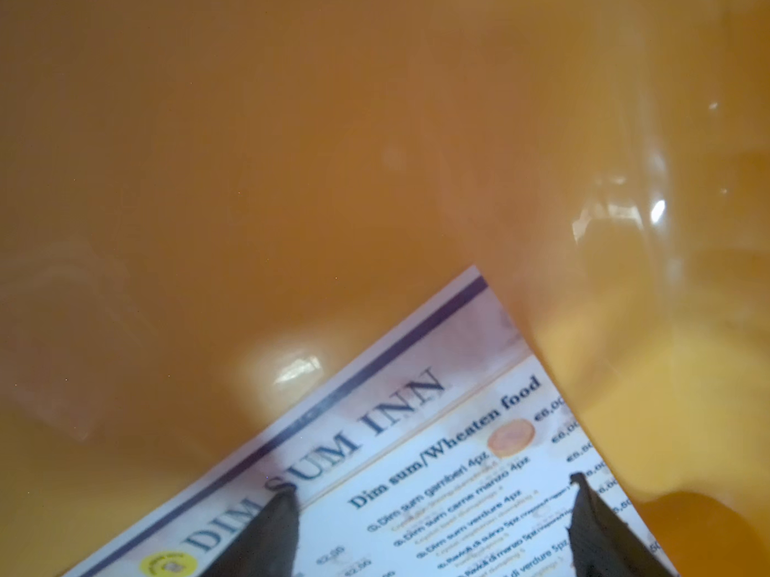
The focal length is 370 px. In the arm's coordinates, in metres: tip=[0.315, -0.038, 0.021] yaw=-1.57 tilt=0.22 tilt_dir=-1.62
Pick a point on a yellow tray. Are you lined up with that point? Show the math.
Yellow tray: at (199, 147)
Spot straight below the gripper: (425, 472)
Offset right in the picture ≈ -0.036 m
Offset up in the picture ≈ 0.082 m
Picture right, in the arm's axes = (cos(yaw), sin(yaw)) = (cos(-1.57), sin(-1.57)) = (0.001, -1.000)
Picture up, in the arm's axes = (-sin(yaw), cos(yaw)) = (1.000, 0.001)
Move = offset right × picture right + offset up × picture up = -0.036 × (0.001, -1.000) + 0.082 × (1.000, 0.001) = (0.082, 0.036) m
New position = tip + move = (0.315, -0.038) + (0.082, 0.036) = (0.397, -0.002) m
Distance to move = √(0.082² + 0.036²) = 0.090 m
Lined up (within 0.02 m)? 0.090 ≥ 0.02, so no
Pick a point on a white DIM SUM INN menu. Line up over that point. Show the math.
White DIM SUM INN menu: at (412, 417)
Spot straight below the gripper: (425, 472)
Offset right in the picture ≈ -0.003 m
Offset up in the picture ≈ 0.021 m
Picture right, in the arm's axes = (cos(yaw), sin(yaw)) = (cos(-1.57), sin(-1.57)) = (0.001, -1.000)
Picture up, in the arm's axes = (-sin(yaw), cos(yaw)) = (1.000, 0.001)
Move = offset right × picture right + offset up × picture up = -0.003 × (0.001, -1.000) + 0.021 × (1.000, 0.001) = (0.021, 0.003) m
New position = tip + move = (0.315, -0.038) + (0.021, 0.003) = (0.336, -0.035) m
Distance to move = √(0.021² + 0.003²) = 0.021 m
Lined up before moving (within 0.02 m)? 0.021 ≥ 0.02, so no
